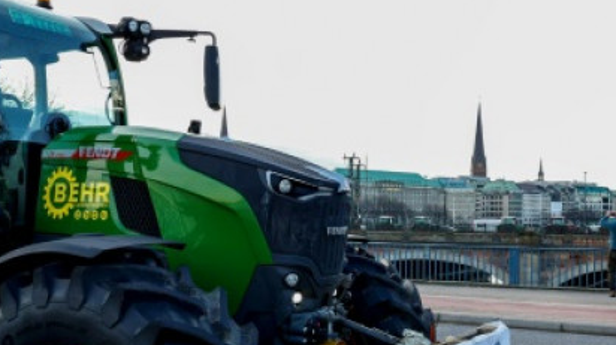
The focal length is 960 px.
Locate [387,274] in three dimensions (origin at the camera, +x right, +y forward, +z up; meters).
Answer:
(0.39, 4.69, -0.49)

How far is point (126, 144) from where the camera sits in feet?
12.6

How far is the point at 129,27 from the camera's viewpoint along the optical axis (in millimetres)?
4892

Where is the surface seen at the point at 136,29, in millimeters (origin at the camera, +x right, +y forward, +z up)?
(-872, 4880, 733)

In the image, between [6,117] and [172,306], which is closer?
[172,306]

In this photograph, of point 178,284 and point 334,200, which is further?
point 334,200

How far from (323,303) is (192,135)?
0.87 metres

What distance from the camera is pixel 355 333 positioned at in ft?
14.5

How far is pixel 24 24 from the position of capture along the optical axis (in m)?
4.54

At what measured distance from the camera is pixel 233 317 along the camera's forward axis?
3675 mm

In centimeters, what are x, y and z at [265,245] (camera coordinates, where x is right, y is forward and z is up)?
(-16, 365, -28)

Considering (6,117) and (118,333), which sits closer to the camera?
(118,333)

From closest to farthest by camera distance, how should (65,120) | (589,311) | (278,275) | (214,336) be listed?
1. (214,336)
2. (278,275)
3. (65,120)
4. (589,311)

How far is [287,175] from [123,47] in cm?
160

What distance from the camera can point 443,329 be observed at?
13.0 meters

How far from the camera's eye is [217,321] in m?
3.19

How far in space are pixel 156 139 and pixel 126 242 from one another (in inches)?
23.6

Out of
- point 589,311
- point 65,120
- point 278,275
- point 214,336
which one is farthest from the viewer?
point 589,311

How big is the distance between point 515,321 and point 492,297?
16.4 feet

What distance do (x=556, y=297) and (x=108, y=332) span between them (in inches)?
633

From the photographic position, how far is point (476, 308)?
15729 millimetres

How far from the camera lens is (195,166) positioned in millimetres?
3714

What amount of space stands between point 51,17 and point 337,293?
6.43 feet
